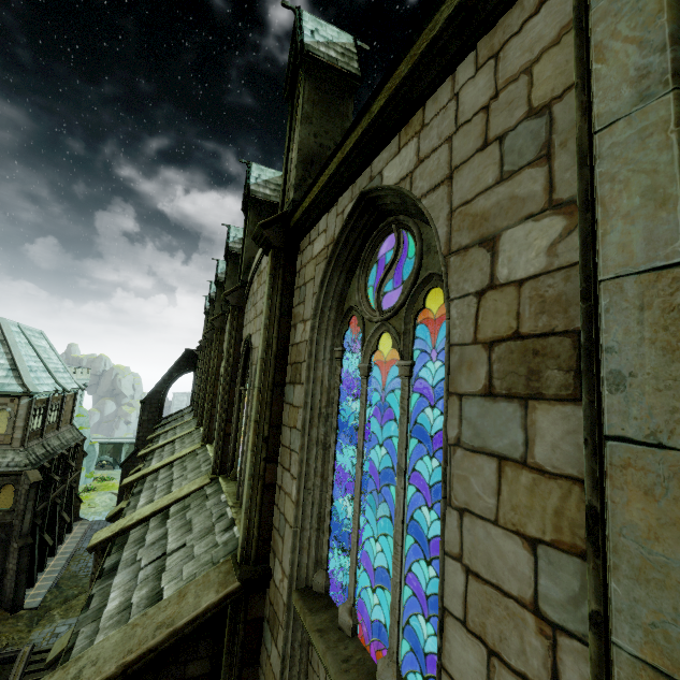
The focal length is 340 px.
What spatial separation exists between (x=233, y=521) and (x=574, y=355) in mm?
8112

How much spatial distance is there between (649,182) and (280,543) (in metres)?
6.21

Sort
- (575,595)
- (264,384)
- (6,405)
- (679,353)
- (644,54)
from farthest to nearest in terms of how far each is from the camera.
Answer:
(6,405)
(264,384)
(575,595)
(644,54)
(679,353)

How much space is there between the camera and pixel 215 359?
56.7 feet

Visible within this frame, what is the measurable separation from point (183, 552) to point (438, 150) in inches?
344

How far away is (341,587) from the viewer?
16.3 ft

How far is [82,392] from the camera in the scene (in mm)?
51077

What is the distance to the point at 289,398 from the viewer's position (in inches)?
243

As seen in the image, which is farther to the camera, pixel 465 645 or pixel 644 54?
pixel 465 645

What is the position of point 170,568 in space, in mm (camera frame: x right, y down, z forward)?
(-3465, 4671, 7033)

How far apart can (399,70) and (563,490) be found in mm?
3822

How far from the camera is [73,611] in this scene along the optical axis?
24.4 m

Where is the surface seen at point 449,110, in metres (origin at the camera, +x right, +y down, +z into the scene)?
(0.94, -1.97, 2.94)

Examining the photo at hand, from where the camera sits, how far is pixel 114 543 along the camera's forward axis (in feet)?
31.5

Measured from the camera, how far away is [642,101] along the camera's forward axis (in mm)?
1165

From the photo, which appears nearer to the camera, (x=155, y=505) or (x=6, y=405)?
(x=155, y=505)

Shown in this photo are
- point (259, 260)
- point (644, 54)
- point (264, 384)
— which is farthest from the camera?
point (259, 260)

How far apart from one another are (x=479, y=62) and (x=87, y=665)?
28.6 feet

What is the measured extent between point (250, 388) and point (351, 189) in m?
6.47

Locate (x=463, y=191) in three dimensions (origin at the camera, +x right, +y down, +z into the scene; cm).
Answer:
(96, -115, 266)

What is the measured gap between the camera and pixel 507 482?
6.62 ft

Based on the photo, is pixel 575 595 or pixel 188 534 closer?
pixel 575 595

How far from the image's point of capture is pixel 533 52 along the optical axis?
2.23m
